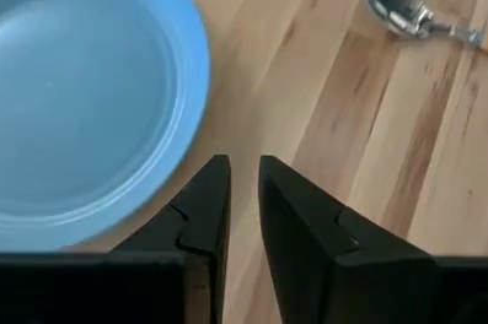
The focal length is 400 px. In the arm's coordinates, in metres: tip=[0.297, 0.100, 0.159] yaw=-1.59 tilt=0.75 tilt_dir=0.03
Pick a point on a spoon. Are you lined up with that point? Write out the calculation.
Spoon: at (398, 6)
Where the gripper would land if lowered straight down: (241, 235)
Error right in the image ≈ 0.128 m
Error up in the image ≈ 0.170 m
Image right, in the arm's axes = (cos(yaw), sin(yaw)) = (cos(-1.59), sin(-1.59)) = (-0.019, -1.000)
Image up, in the arm's axes = (-sin(yaw), cos(yaw)) = (1.000, -0.019)
Move = error right × image right + error up × image up = 0.128 × (-0.019, -1.000) + 0.170 × (1.000, -0.019) = (0.168, -0.131) m
Goal = tip + move = (0.297, 0.100) + (0.168, -0.131) = (0.465, -0.031) m
Length of the move = √(0.168² + (-0.131)²) = 0.213 m
Lined up (within 0.02 m)? 0.213 ≥ 0.02, so no
